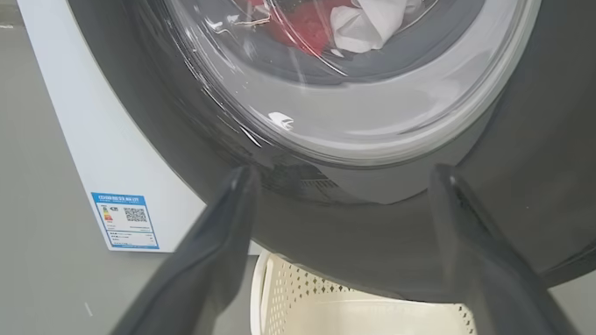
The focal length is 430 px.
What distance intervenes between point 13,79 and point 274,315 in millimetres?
961

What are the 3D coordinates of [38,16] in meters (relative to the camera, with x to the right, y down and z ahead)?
(-0.259, -0.151, 0.441)

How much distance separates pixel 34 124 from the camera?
37.70 inches

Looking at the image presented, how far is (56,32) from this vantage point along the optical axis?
1.470 feet

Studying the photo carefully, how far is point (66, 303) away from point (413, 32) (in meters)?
0.592

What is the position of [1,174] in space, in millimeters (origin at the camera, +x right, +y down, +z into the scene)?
(-545, 12, 839)

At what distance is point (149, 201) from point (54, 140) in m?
0.437

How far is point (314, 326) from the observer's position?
607 mm

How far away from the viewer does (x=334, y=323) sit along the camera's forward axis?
1.995 ft

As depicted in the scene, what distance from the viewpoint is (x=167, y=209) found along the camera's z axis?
61.0 centimetres

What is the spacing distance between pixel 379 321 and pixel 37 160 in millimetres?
702

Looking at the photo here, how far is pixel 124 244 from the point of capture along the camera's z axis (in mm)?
668

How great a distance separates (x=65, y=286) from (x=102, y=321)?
9.3 cm

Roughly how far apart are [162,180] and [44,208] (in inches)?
13.05

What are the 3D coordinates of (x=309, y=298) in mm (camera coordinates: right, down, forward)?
(19, 189, 628)

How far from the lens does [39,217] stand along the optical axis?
29.91 inches

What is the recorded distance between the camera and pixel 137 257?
69.6 centimetres

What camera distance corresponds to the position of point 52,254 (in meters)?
0.701
